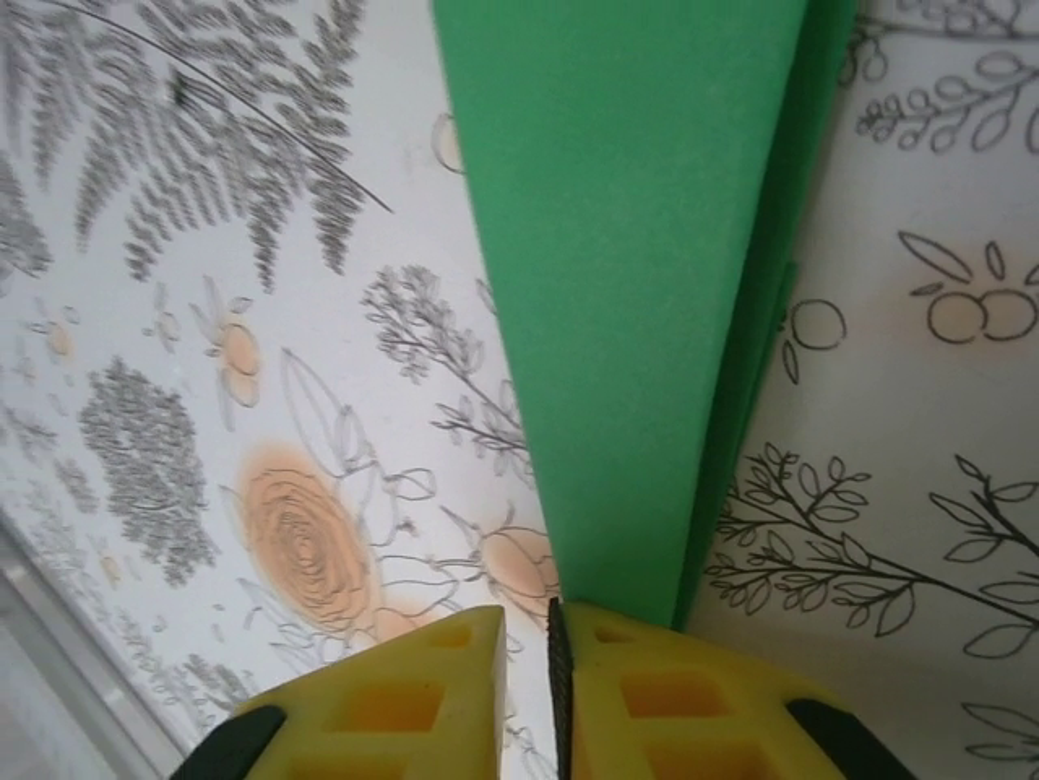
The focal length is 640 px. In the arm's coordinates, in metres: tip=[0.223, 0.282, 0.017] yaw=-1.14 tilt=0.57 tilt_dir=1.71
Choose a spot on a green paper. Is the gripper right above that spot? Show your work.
Green paper: pixel (619, 121)
Where the gripper would land: (560, 601)
Offset right in the image ~ 0.013 m
Offset up in the image ~ 0.069 m
Image right, in the arm's axes = (cos(yaw), sin(yaw)) = (cos(-1.14), sin(-1.14)) = (0.418, -0.909)
Image up, in the arm's axes = (-sin(yaw), cos(yaw)) = (0.909, 0.418)
Move = offset right * image right + offset up * image up = 0.013 * (0.418, -0.909) + 0.069 * (0.909, 0.418) = (0.068, 0.017) m
Target = tip + move = (0.223, 0.282) + (0.068, 0.017) = (0.291, 0.299) m
Distance to move = sqrt(0.068**2 + 0.017**2) = 0.070 m
Lined up (within 0.02 m)? 0.070 >= 0.02, so no
